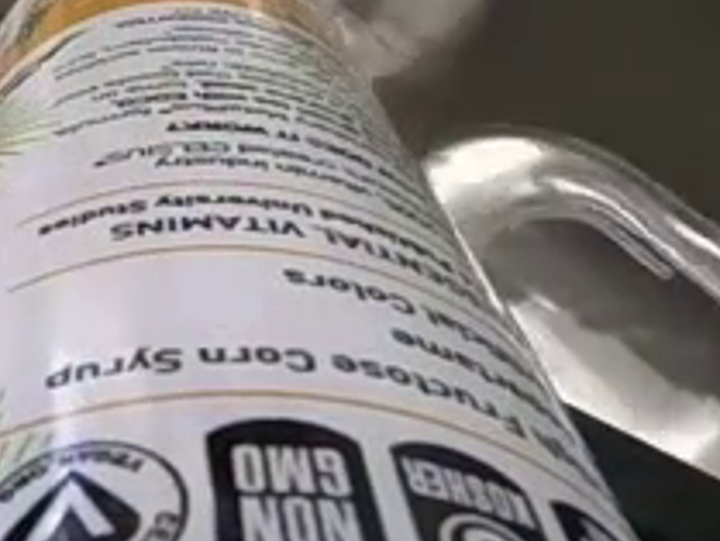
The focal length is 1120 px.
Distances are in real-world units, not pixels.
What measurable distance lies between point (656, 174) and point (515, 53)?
4.6 cm

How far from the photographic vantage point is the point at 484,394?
0.070m

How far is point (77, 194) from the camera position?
80 mm

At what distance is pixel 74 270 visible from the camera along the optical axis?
71 mm

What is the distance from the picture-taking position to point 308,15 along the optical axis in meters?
0.132

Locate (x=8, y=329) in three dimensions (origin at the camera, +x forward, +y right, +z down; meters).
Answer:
(0.067, -0.022, 0.004)

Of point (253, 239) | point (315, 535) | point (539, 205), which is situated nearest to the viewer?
point (315, 535)

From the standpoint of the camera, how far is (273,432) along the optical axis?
59 millimetres

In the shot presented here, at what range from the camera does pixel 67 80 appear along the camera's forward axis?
10.2 cm

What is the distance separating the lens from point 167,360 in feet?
0.205

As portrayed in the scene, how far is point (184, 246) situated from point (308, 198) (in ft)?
0.040

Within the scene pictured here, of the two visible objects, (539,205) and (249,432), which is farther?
(539,205)

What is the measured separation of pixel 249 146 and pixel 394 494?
37 mm

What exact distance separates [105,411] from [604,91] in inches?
10.17

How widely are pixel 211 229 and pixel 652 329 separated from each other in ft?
0.795

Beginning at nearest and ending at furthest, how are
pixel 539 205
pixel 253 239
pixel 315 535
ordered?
pixel 315 535 → pixel 253 239 → pixel 539 205

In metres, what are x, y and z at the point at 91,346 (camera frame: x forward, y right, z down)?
(0.064, -0.016, 0.004)

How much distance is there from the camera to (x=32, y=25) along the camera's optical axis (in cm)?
12.4

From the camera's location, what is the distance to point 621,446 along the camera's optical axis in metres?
0.095

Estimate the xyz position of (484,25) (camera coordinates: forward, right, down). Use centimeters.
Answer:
(30.5, 3.1, -6.4)

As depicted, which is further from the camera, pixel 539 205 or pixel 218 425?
pixel 539 205

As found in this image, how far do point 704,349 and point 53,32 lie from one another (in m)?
0.222
